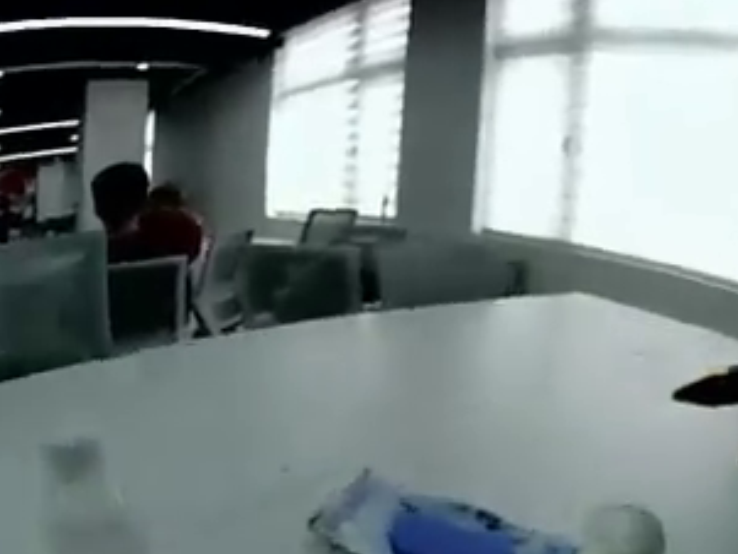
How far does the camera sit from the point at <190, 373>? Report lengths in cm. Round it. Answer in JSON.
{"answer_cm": 83}
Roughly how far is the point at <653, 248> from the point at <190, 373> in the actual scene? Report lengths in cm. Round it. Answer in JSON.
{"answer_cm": 209}
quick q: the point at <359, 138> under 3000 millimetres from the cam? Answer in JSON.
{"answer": false}
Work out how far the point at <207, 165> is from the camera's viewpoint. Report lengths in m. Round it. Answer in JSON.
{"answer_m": 5.53}
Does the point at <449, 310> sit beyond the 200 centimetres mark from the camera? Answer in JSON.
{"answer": false}
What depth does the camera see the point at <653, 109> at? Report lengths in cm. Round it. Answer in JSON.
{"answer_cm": 207}
